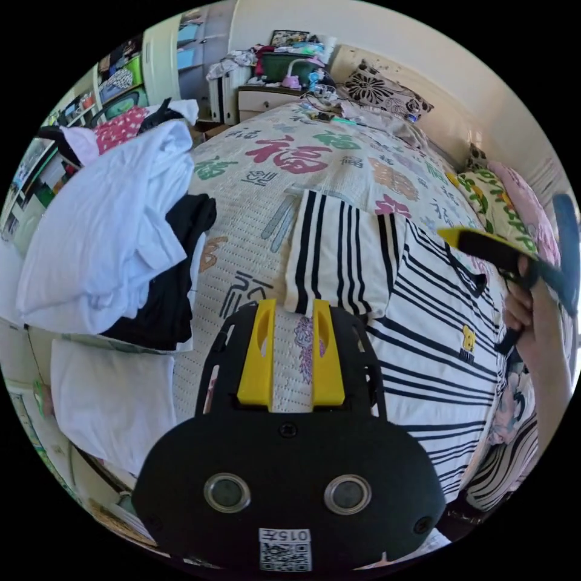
the spot at (318, 221) range from camera ... 287 millimeters.
the spot at (397, 416) z-depth ... 226 millimeters.
lens-to-spot at (393, 393) distance ... 236 millimeters.
